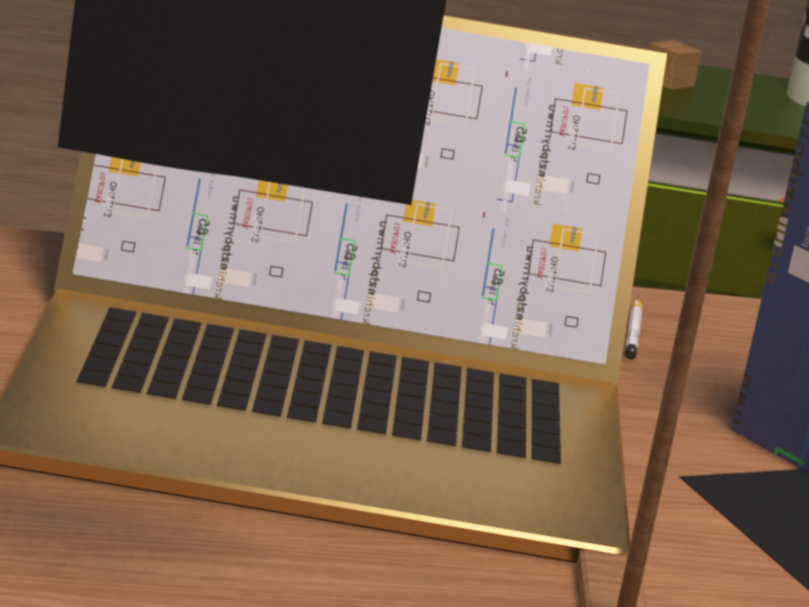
Operator: Let me know the depth of the pencil at (634, 329).
(A) 8 feet (B) 5 feet
Robot: B
Operator: Let me know the depth of the laptop at (370, 318).
(A) 2 feet (B) 5 feet
Robot: B
Operator: Let me know the depth of the surface at (795, 227).
(A) 3 feet (B) 7 feet (C) 9 feet (D) 5 feet
Robot: D
